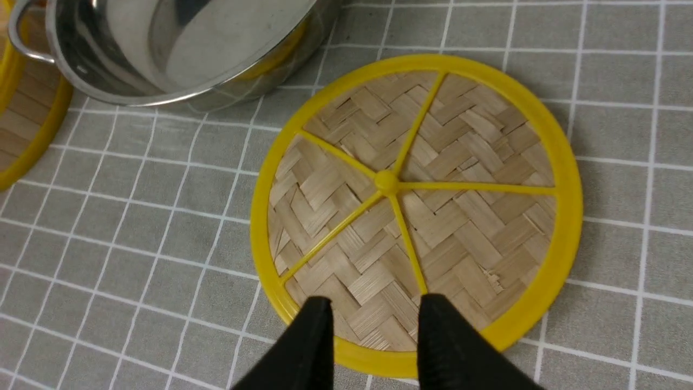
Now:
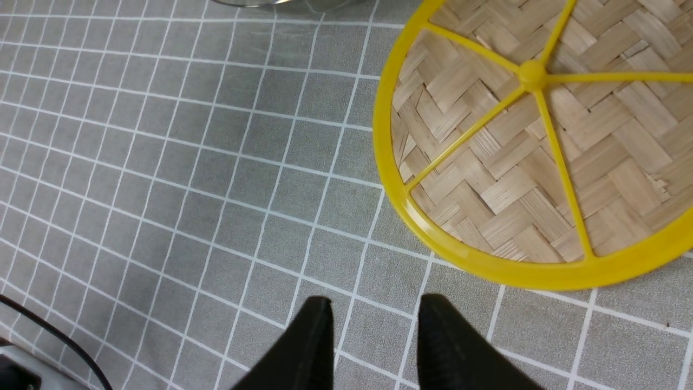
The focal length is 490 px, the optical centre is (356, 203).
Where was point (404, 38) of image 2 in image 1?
[281, 140]
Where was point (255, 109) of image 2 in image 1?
[132, 199]
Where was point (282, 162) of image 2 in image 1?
[158, 253]
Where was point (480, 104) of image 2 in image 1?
[345, 204]
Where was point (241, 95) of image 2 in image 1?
[118, 185]
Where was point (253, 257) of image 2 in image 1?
[121, 353]
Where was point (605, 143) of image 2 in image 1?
[448, 242]
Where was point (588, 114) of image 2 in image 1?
[434, 216]
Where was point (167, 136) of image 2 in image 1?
[34, 225]
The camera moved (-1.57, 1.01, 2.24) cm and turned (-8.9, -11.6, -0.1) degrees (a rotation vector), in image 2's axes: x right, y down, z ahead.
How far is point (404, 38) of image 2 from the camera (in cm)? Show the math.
In image 1: (281, 140)
Lens distortion: small
Corrected for the turn = (281, 140) rotated by (8.9, 11.6, 0.1) degrees = (380, 61)
Shift in x = 380 − 404 = -24 px
Pixels from centre = 380 − 356 = 24 px
Depth = (focal length × move right − pixels from centre × move ahead) ÷ shift = (490 × (-1.57) − 24 × 2.24) ÷ (-24) = (-769.3 − 53.76) ÷ (-24) = -823.06 ÷ (-24) = 34.3 cm
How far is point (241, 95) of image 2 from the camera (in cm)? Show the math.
In image 1: (118, 185)
Lens distortion: small
Corrected for the turn = (118, 185) rotated by (8.9, 11.6, 0.1) degrees = (228, 111)
Shift in y = 111 − 95 = 16 px
Pixels from centre = 111 − 203 = -92 px
Depth = (focal length × move down − pixels from centre × move ahead) ÷ shift = (490 × 1.01 − (-92) × 2.24) ÷ 16 = (494.9 − (-206.08)) ÷ 16 = 700.98 ÷ 16 = 43.8 cm
